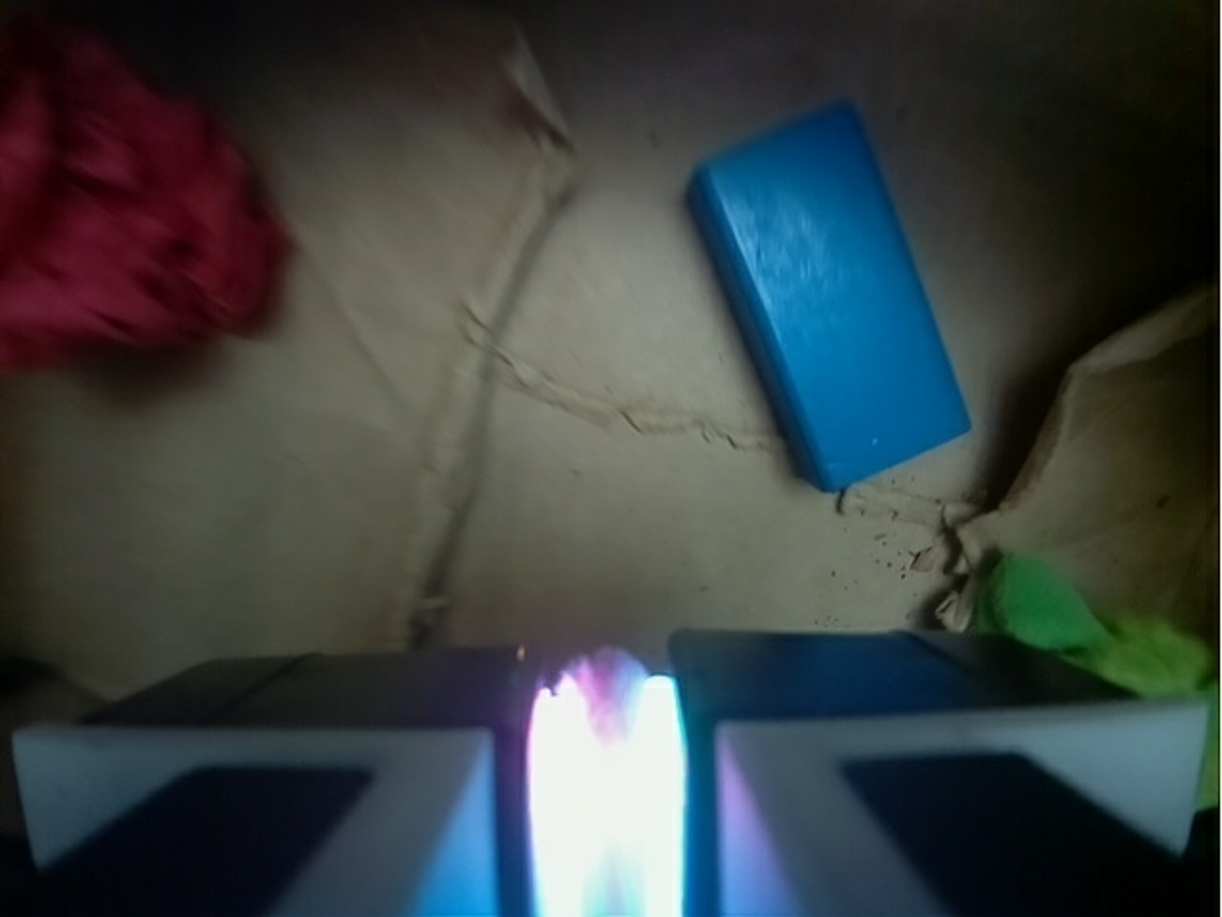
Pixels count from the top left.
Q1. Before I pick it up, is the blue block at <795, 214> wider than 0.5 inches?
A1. Yes

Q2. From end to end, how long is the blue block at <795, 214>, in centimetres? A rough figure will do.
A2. About 6 centimetres.

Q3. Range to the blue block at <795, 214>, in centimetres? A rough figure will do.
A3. 10 centimetres.

